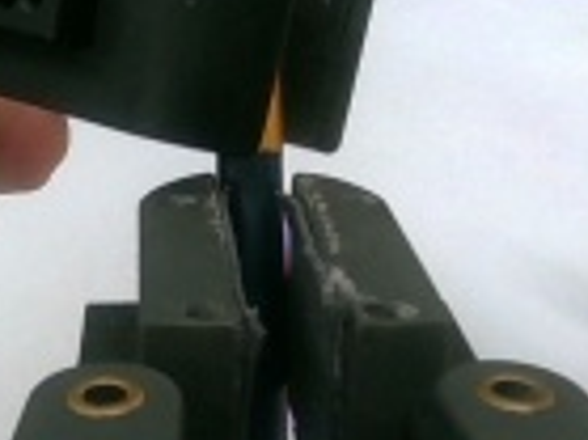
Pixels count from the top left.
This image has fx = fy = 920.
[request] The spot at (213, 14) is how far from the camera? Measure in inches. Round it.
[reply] 4 inches
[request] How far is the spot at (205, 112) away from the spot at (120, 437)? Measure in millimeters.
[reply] 41 millimeters
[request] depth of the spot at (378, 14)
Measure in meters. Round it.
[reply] 0.51 meters
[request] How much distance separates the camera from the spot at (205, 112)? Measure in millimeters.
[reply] 97 millimeters
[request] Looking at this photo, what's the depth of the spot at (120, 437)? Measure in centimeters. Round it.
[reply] 7 centimeters
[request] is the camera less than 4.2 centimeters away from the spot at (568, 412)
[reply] No
